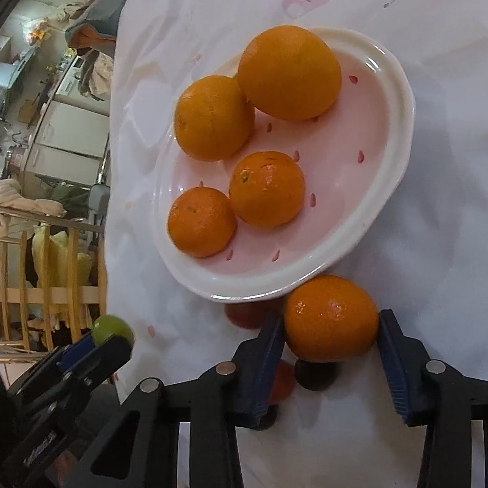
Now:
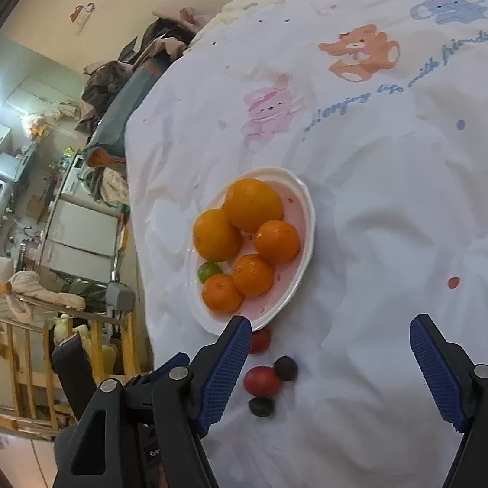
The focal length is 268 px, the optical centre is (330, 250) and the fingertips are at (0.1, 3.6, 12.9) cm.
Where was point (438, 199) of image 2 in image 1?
out of view
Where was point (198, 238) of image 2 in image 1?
[182, 118]
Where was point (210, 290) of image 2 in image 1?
[180, 216]
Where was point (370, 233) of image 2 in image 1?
out of view
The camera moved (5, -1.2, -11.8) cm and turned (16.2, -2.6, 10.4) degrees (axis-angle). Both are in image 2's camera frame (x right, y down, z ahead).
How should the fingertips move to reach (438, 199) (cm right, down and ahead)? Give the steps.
Match in image 1: out of view, so can't triangulate
Depth by eye ≈ 20.0 cm
Right of the camera ≈ 8.7 cm
Down from the camera ≈ -4.1 cm
From the fingertips = (right, down, depth) - fingertips = (8.7, -4.1, 20.0) - (0.1, 3.6, 12.9) = (8.6, -7.7, 7.1) cm
If I closed now, would that point be between the fingertips? no
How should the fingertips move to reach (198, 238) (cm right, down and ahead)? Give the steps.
Match in image 1: (182, 118)
Lens distortion: too large to triangulate
Depth by eye ≈ 27.8 cm
Right of the camera ≈ -15.0 cm
Down from the camera ≈ -1.3 cm
From the fingertips = (right, down, depth) - fingertips = (-15.0, -1.3, 27.8) - (0.1, 3.6, 12.9) = (-15.1, -4.9, 14.9) cm
If I closed now, would that point be between the fingertips? no
